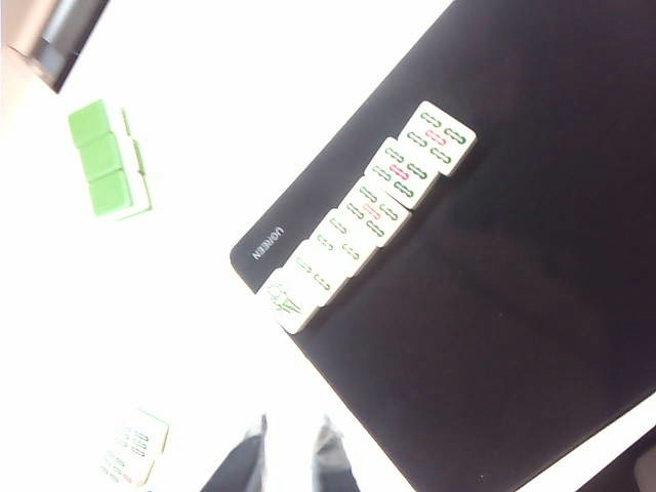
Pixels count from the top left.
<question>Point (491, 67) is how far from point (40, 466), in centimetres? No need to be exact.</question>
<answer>59cm</answer>
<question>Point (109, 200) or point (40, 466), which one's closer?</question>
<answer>Point (109, 200)</answer>
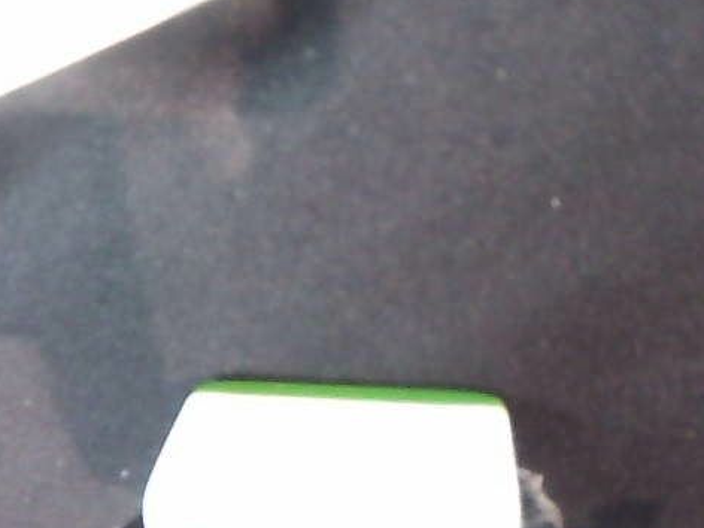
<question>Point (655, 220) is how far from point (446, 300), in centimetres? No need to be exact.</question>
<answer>3cm</answer>
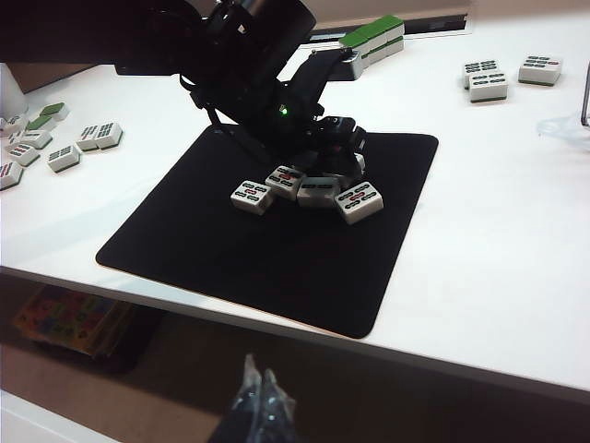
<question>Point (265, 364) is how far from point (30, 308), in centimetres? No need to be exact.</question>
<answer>76cm</answer>
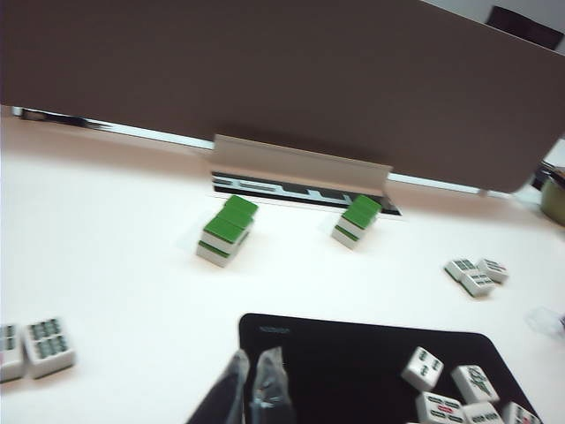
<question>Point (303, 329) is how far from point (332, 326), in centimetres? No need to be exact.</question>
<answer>4cm</answer>
